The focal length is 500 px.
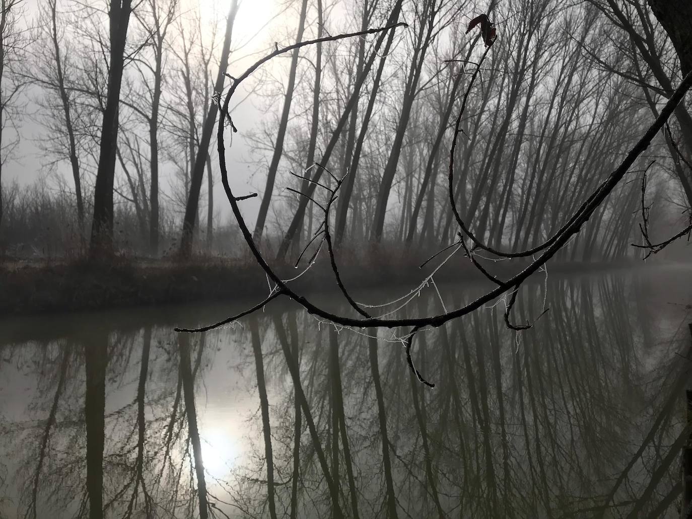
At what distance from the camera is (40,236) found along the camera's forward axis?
1345 centimetres

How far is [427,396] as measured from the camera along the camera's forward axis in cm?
441

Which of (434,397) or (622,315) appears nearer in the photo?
(434,397)

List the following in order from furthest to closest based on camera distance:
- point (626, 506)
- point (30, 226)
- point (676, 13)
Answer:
point (30, 226), point (626, 506), point (676, 13)

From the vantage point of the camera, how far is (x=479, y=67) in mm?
961

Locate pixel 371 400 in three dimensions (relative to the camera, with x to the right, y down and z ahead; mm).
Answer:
(220, 1225, 4367)

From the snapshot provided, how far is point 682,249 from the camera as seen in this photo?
177 ft

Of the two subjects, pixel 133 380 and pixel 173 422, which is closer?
pixel 173 422

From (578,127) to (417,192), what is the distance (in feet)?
32.4

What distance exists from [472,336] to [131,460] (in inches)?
207

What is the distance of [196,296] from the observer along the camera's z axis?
31.6ft

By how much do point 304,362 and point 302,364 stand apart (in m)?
0.11

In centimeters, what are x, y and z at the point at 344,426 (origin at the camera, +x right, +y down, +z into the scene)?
(-1, 125, 379)

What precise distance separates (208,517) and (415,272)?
463 inches

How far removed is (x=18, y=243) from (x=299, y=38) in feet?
28.9

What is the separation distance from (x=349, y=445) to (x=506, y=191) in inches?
790

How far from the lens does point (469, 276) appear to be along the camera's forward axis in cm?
1634

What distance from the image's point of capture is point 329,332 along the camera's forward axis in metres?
7.45

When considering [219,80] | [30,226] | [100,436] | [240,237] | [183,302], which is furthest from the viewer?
[240,237]

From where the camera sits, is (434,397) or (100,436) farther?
(434,397)

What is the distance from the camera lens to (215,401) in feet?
13.9

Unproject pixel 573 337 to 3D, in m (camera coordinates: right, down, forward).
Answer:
(3.38, 1.16, 7.49)

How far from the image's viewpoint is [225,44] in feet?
36.6
